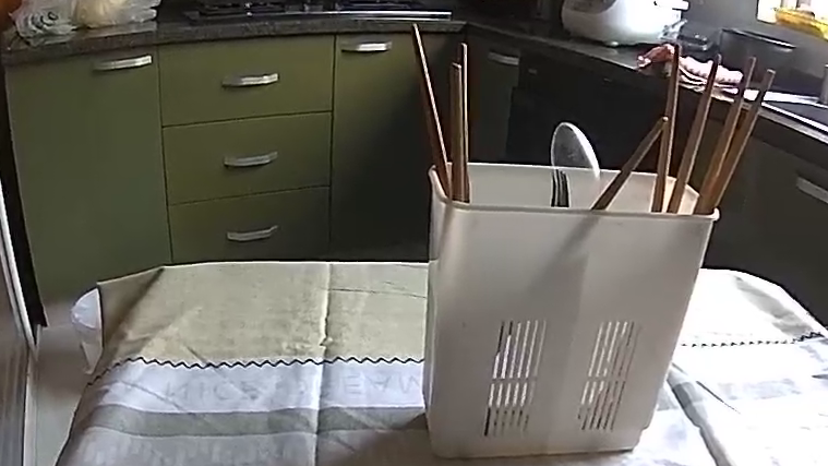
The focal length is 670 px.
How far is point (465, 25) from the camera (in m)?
1.784
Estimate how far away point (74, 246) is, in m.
1.644
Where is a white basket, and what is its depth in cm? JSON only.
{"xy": [558, 312], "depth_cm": 33.3}
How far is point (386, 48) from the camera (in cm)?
174.9
